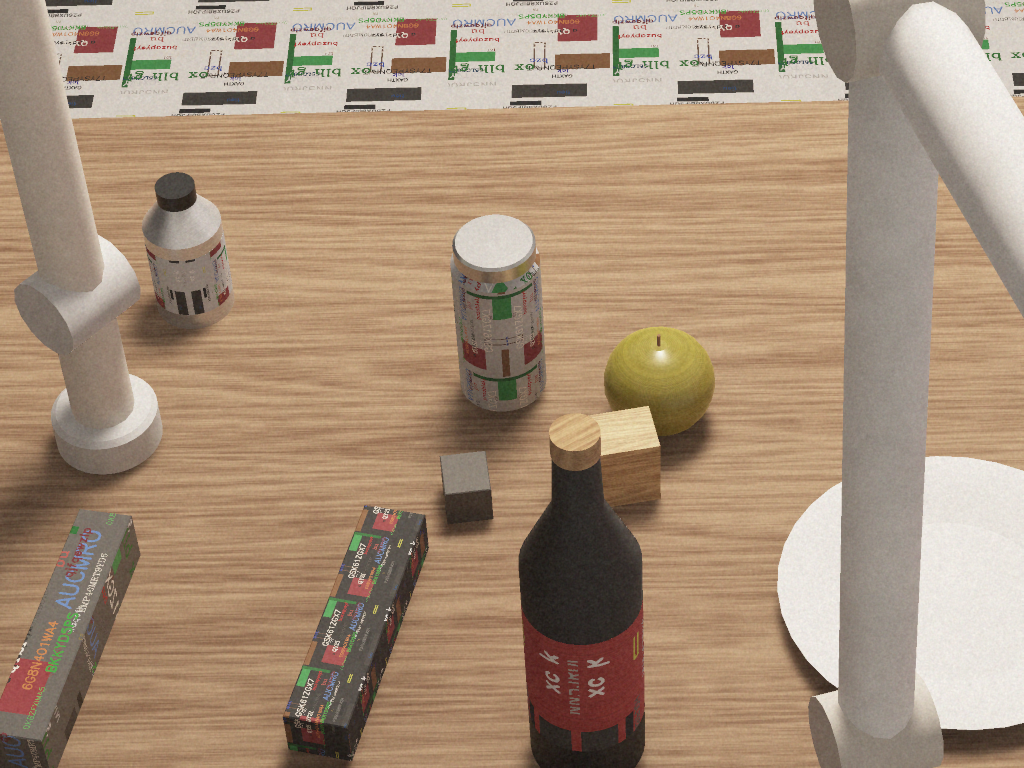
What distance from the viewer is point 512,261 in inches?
73.25

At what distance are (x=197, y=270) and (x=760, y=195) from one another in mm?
456

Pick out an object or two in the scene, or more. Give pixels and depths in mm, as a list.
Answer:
- box (356, 633): 1778 mm
- bottle (582, 615): 1599 mm

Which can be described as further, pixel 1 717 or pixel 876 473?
pixel 1 717

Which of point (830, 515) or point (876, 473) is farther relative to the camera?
point (830, 515)

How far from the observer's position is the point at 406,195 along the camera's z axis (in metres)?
2.13

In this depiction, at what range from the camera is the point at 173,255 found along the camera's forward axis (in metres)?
1.98

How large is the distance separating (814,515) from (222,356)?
47.5 centimetres

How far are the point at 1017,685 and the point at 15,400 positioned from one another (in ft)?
2.53

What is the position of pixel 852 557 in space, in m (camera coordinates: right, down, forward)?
(0.185, 0.094, 1.441)

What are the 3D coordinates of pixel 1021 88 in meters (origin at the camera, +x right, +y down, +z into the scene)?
(0.650, -0.377, 3.378)

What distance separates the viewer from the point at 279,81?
3.46 m

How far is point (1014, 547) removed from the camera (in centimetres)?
184.6

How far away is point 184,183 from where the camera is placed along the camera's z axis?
1.97m

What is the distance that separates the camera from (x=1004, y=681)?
5.785 ft

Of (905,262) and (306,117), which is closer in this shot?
(905,262)

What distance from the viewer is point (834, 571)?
183.3 centimetres

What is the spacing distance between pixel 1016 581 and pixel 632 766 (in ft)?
1.00
